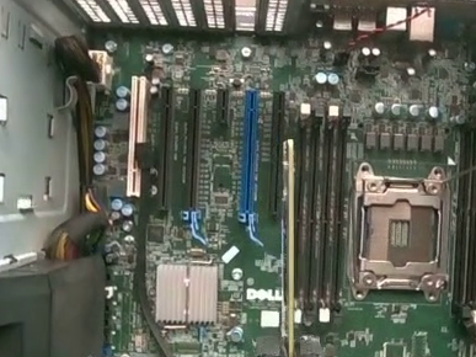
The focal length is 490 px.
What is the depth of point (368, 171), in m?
0.370
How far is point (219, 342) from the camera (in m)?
0.366
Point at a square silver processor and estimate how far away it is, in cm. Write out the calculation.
Location: (402, 213)
Edges: (400, 179), (400, 289)
Span in the image = 289 − 179 = 110 px
Real span ≈ 8.4 cm
Distance = focal length × real span / span in the image = 490 × 8.4 / 110 = 37.4 cm
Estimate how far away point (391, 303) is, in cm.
37.2
